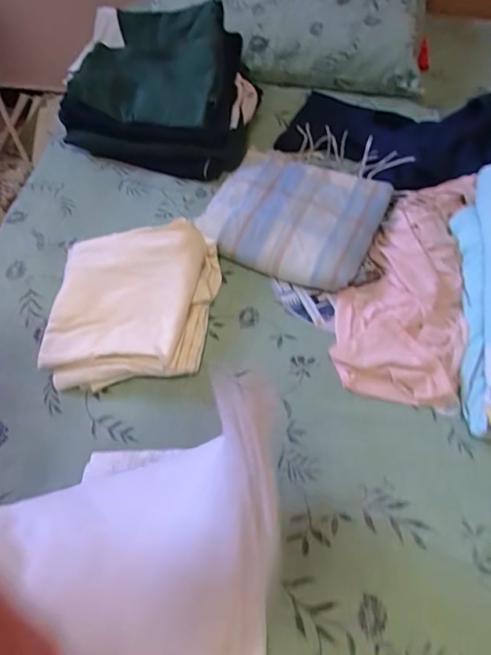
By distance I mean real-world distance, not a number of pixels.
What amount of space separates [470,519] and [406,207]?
46.7 cm

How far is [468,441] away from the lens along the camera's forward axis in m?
0.60

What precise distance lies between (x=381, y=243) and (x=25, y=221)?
583 millimetres

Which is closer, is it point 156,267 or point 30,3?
point 156,267

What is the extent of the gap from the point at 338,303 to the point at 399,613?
1.314 ft

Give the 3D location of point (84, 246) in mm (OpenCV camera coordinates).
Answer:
(-238, -120, 687)

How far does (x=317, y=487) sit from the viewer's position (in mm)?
573

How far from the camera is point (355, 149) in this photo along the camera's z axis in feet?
2.70

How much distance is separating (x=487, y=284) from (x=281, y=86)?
55.8cm

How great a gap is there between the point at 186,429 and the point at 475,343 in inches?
16.18

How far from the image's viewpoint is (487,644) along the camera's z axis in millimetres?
490

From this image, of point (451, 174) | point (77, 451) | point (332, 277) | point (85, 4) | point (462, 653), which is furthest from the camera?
point (85, 4)

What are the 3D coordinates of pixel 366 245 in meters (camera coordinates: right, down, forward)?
(0.191, -0.130, 0.734)

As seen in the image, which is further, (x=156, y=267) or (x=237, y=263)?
(x=237, y=263)

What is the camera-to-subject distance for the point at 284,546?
21.33 inches

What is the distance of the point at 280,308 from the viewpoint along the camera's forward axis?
699 mm

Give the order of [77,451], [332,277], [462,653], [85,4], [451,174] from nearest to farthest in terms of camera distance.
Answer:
[462,653] → [77,451] → [332,277] → [451,174] → [85,4]

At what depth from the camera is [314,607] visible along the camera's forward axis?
50.8 cm

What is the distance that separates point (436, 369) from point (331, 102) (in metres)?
0.59

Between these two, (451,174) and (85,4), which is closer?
(451,174)

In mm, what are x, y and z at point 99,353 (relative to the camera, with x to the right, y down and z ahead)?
(-192, 34, 611)

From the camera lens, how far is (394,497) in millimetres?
570

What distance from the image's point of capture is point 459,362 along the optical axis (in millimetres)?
645
